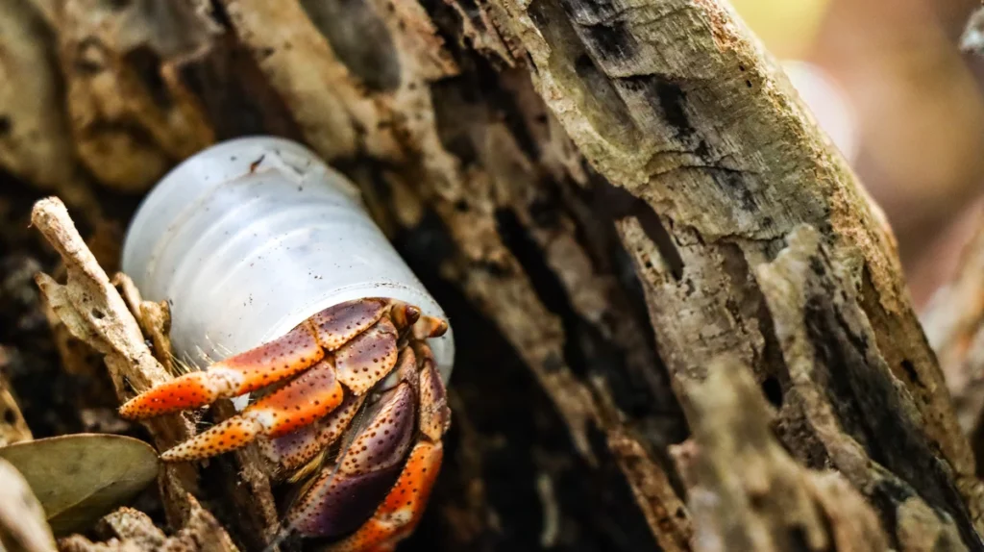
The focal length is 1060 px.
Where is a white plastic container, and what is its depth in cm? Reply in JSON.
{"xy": [261, 249], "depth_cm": 13.2}
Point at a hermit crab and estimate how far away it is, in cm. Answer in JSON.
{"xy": [297, 335], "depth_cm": 12.3}
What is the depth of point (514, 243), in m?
0.16
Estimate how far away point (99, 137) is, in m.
0.17
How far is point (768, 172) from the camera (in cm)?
11.9
